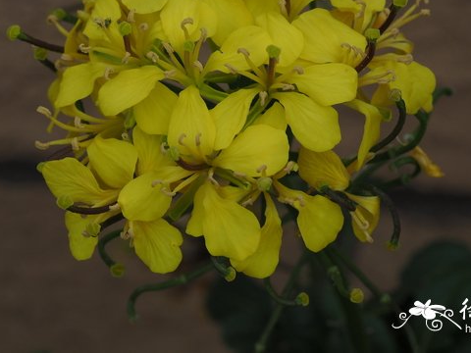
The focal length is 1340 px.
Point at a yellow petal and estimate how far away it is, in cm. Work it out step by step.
Position in the image: (265, 247)
Opposite edges: (254, 277), (276, 207)
Span in pixels = √((276 - 254)² + (277 - 207)²) = 73 px
True span ≈ 1.3 cm
Depth = focal length × true span / span in pixels = 1340 × 1.3 / 73 = 23.9 cm
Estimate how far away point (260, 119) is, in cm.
23.6
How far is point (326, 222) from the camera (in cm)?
23.6
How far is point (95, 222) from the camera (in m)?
0.238
